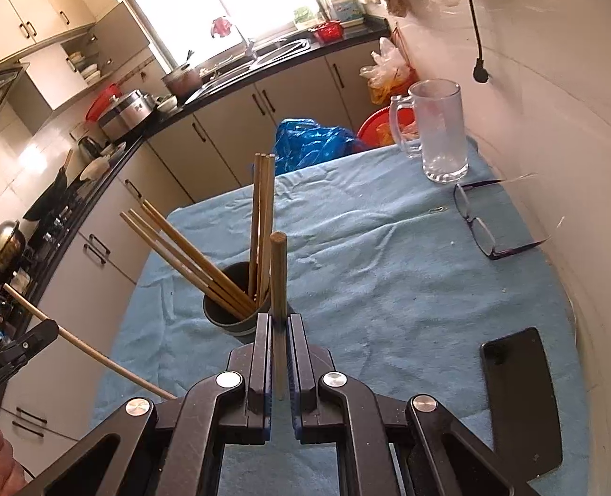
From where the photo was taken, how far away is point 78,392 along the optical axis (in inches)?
28.94

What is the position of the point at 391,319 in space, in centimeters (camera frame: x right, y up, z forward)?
(10.1, -8.2, 32.3)

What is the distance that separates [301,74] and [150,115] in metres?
0.928

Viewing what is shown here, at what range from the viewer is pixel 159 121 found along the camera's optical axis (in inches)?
54.07

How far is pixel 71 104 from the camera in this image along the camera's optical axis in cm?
129.5

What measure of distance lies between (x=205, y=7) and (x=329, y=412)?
213.7 centimetres

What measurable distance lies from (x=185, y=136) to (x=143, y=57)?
813 millimetres

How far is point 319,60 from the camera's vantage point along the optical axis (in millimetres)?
1146

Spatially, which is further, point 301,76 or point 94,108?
point 94,108

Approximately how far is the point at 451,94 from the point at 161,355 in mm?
598

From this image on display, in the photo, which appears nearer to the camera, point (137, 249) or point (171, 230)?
point (171, 230)

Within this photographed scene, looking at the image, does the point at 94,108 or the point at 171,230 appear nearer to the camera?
the point at 171,230

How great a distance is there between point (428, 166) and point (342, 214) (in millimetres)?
167

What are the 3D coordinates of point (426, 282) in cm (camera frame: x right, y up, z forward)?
(15.0, -4.1, 33.5)

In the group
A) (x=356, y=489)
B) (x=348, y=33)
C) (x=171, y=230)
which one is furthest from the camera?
(x=348, y=33)

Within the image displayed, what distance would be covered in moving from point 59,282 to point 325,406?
1.163 metres

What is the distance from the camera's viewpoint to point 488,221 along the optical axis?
347 mm

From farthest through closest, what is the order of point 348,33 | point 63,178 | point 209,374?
point 348,33
point 63,178
point 209,374

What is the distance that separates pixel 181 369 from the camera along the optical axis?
369 millimetres

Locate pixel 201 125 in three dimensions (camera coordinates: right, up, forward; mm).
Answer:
(-543, 658, 1382)

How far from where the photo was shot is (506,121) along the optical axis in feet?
1.523

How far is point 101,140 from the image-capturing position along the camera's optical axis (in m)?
1.536

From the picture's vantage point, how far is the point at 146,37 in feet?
4.398
